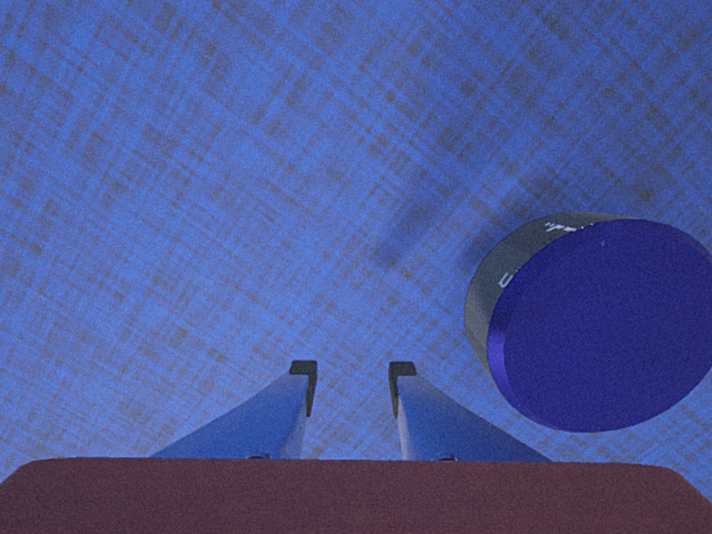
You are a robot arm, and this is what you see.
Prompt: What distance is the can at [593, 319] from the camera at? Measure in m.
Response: 0.109

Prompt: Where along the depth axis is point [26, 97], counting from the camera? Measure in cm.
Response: 12.3

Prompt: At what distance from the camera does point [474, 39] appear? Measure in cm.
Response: 11.7

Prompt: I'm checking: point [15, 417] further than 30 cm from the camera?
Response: No

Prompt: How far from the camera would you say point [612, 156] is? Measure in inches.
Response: 5.0

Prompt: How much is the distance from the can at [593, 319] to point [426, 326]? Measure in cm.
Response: 6.3

